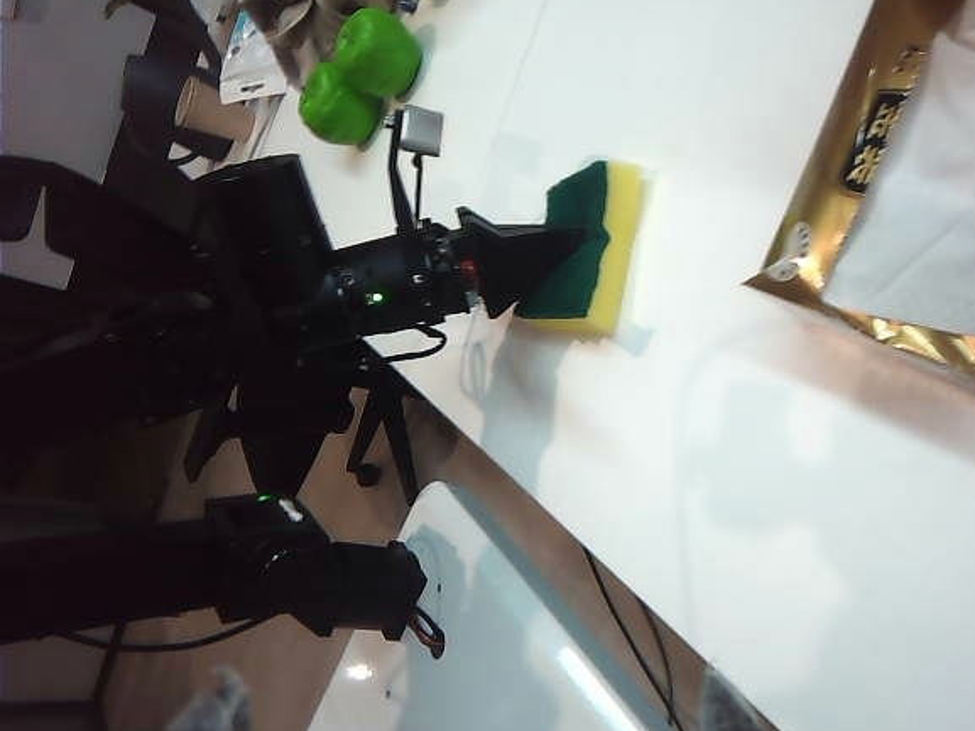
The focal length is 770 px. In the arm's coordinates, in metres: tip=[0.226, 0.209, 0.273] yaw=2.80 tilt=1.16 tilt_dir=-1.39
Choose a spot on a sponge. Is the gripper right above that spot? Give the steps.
Sponge: at (599, 201)
Where the gripper would land: right of the picture
Offset right in the picture ≈ -0.206 m
Offset up in the picture ≈ 0.278 m
Picture right, in the arm's axes = (cos(yaw), sin(yaw)) = (cos(2.80), sin(2.80)) = (-0.942, 0.335)
Picture up, in the arm's axes = (-sin(yaw), cos(yaw)) = (-0.335, -0.942)
Move = offset right × picture right + offset up × picture up = -0.206 × (-0.942, 0.335) + 0.278 × (-0.335, -0.942) = (0.101, -0.331) m
Target = tip + move = (0.226, 0.209) + (0.101, -0.331) = (0.327, -0.122) m
Distance to move = √(0.101² + (-0.331)²) = 0.346 m
Lined up (within 0.02 m)? 0.346 ≥ 0.02, so no
